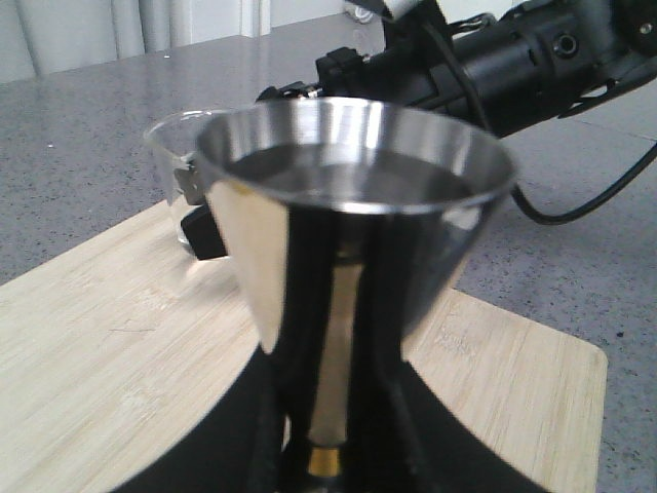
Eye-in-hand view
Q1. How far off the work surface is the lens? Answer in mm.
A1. Approximately 199mm

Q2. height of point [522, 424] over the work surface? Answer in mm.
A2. Approximately 18mm

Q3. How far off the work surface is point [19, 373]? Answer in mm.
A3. Approximately 19mm

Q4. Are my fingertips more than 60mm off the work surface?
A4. Yes

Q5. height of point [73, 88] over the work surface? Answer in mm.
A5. Approximately 0mm

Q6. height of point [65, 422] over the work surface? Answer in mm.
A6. Approximately 18mm

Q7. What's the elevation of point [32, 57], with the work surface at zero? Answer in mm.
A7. Approximately 16mm

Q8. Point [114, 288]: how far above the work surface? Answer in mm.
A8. Approximately 19mm

